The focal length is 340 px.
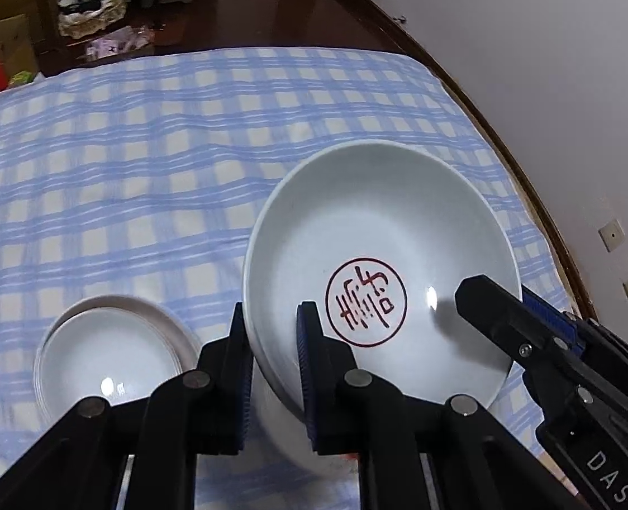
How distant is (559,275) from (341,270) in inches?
19.02

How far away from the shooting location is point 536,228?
0.46m

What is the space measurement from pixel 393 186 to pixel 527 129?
1222mm

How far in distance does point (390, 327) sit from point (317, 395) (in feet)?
0.28

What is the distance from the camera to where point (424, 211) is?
0.500ft

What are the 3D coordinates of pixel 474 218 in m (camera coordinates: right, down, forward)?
(0.073, -0.015, 0.143)

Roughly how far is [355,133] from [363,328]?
0.33m

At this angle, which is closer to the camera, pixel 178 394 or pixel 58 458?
pixel 58 458

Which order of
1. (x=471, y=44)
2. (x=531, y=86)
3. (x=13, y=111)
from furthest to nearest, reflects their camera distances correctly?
(x=471, y=44) → (x=531, y=86) → (x=13, y=111)

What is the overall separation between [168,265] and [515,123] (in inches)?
50.08

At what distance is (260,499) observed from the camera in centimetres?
23.5

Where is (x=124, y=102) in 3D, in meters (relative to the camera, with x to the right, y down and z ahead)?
(-0.238, -0.192, 0.359)

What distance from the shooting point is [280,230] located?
129 mm

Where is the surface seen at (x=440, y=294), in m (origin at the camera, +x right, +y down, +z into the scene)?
(0.061, 0.019, 0.157)

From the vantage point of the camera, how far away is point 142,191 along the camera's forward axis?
0.32 m

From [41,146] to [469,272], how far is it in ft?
1.47

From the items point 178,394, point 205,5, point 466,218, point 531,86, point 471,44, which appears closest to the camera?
point 178,394

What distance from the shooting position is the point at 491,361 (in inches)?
5.23

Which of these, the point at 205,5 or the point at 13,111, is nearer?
the point at 13,111

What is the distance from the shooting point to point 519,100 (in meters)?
1.00

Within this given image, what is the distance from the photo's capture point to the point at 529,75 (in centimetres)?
92.1

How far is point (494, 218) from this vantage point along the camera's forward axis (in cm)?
13.7

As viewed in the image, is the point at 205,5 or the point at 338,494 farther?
the point at 205,5
